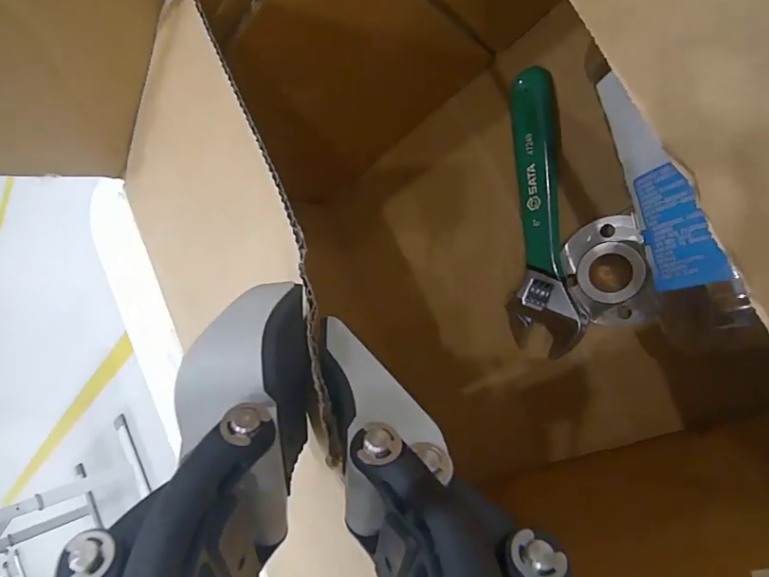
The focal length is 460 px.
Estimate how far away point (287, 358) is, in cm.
11.4
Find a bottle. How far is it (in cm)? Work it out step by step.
Position in the image: (707, 308)
Edges: (588, 53), (722, 348)
Size in pixels = √((722 - 588)² + (348 - 53)²) = 324 px
True size ≈ 15.6 cm
Depth = focal length × true size / size in pixels = 460 × 15.6 / 324 = 22.1 cm
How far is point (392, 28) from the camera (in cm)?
19.7
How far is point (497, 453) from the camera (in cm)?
28.7
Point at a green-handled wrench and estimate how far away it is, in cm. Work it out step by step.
Position in the image: (543, 301)
Edges: (513, 82), (555, 358)
Size in pixels = √((555 - 513)² + (358 - 82)²) = 279 px
True size ≈ 15.3 cm
Depth = focal length × true size / size in pixels = 460 × 15.3 / 279 = 25.2 cm
